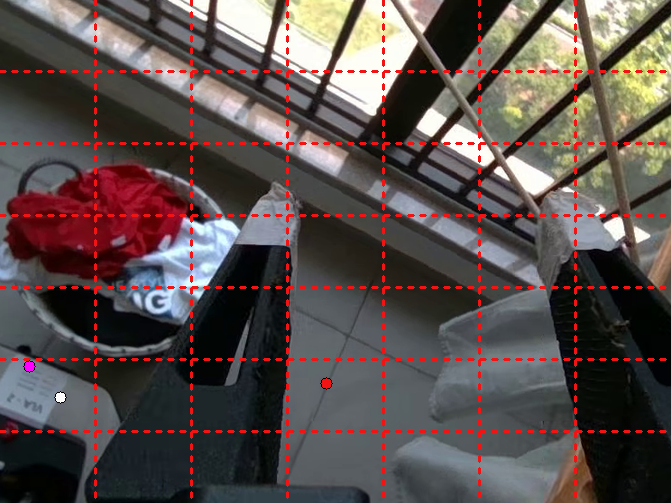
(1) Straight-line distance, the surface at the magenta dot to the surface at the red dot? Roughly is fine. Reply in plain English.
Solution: Between the surface at the magenta dot and the surface at the red dot, the distance is 649 millimetres.
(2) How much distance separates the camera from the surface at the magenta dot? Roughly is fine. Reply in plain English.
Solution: From the lens, the surface at the magenta dot is about 1080 millimetres away.
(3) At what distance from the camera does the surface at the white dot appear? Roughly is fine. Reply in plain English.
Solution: From the viewpoint of this photo, the surface at the white dot is 1074 millimetres away.
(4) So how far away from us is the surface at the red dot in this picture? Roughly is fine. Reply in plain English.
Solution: The surface at the red dot is at a depth of 1446 millimetres.
